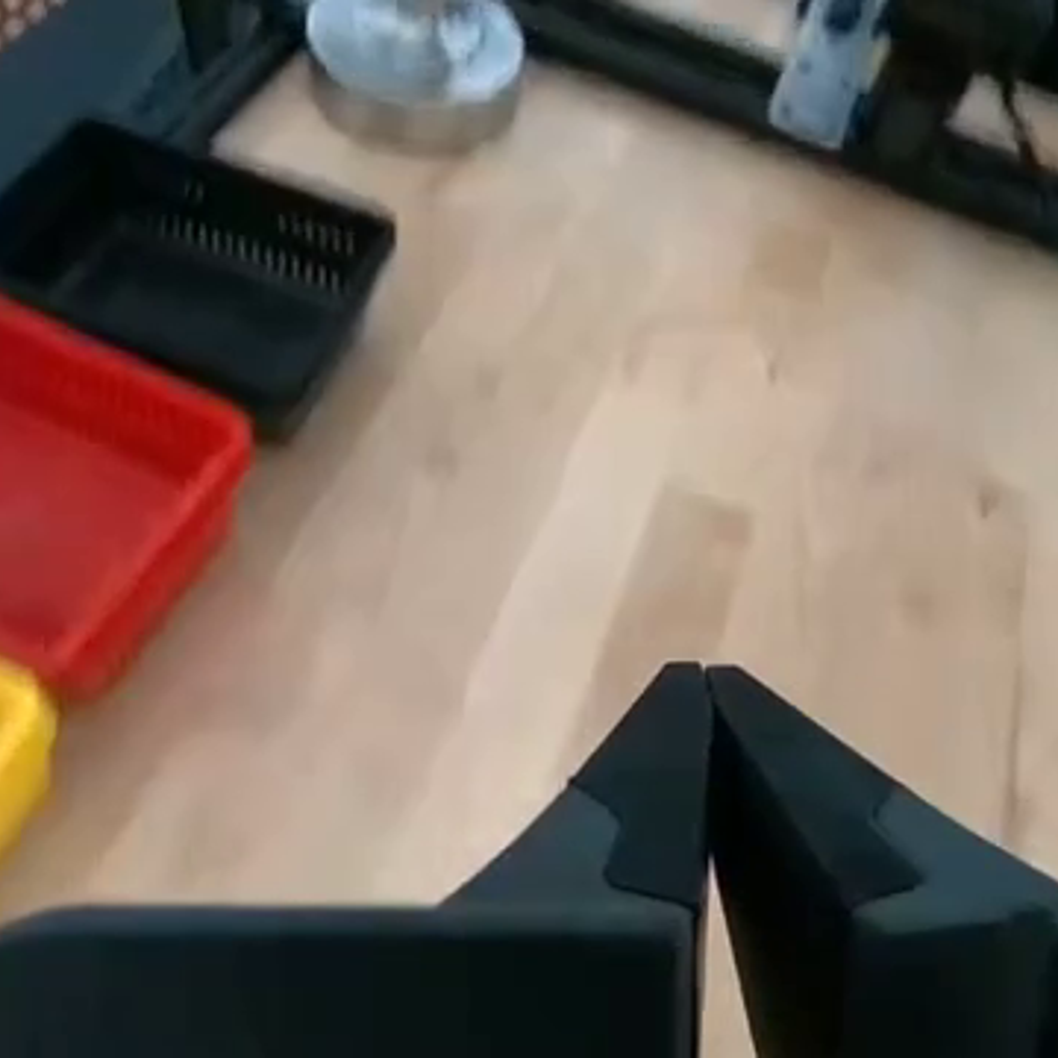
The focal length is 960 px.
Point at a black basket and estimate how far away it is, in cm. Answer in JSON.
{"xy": [201, 263], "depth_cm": 45.4}
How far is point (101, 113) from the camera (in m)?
0.42
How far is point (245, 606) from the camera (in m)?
0.39
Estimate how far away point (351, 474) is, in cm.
42.6
